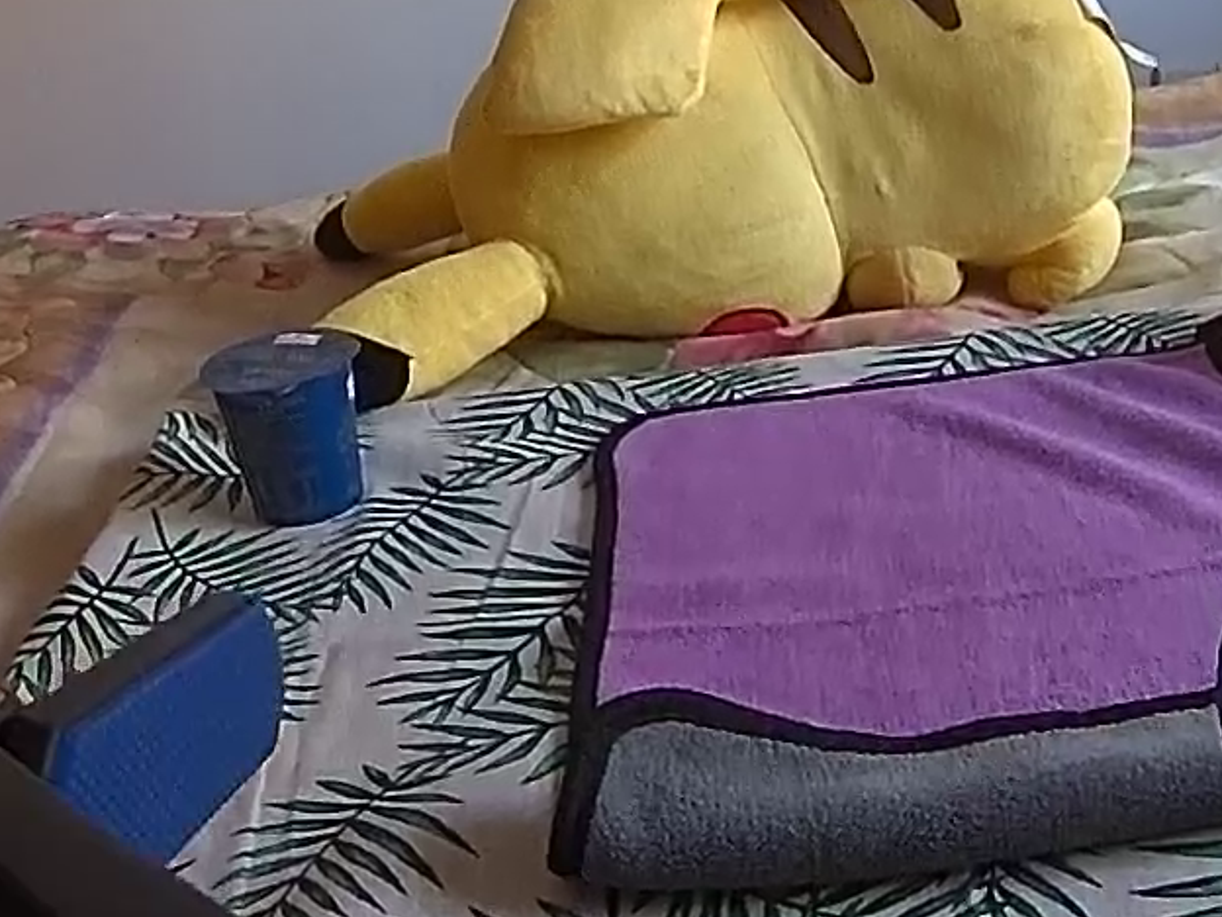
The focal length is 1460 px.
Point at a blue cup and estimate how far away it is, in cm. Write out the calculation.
Pixel: (282, 392)
Edges: (279, 334), (285, 524)
Size in pixels = √((285 - 279)² + (524 - 334)²) = 190 px
True size ≈ 7.9 cm
Distance = focal length × true size / size in pixels = 1460 × 7.9 / 190 = 60.7 cm
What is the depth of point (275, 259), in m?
0.956
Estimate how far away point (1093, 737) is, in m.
0.384
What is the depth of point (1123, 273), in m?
0.819
